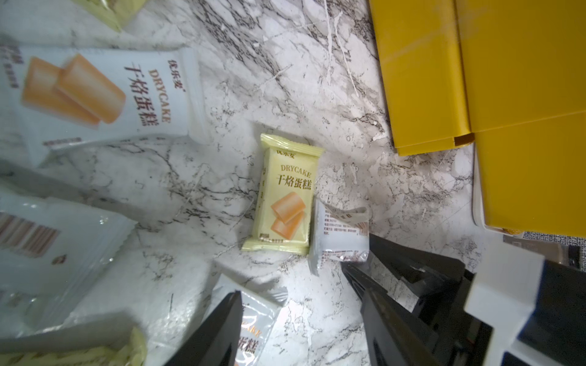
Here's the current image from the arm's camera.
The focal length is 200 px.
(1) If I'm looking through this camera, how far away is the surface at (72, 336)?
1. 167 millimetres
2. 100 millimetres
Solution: 2
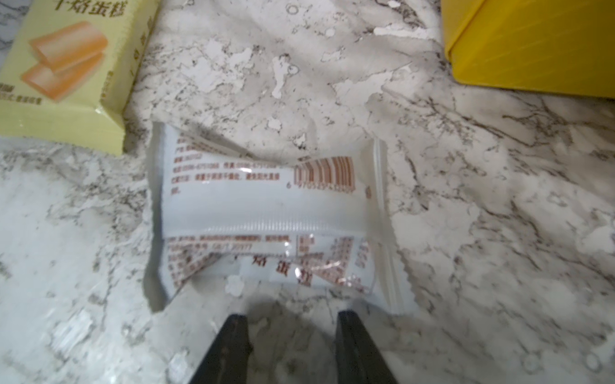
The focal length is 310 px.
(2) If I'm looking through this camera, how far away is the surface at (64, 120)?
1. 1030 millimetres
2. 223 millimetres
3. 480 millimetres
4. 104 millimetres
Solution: 4
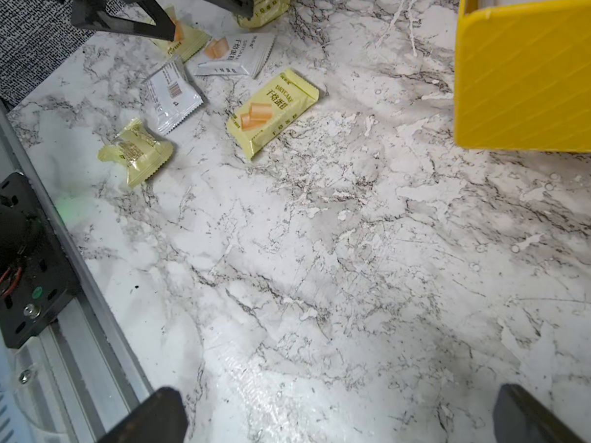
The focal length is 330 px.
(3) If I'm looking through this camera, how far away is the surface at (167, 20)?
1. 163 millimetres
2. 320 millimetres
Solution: 2
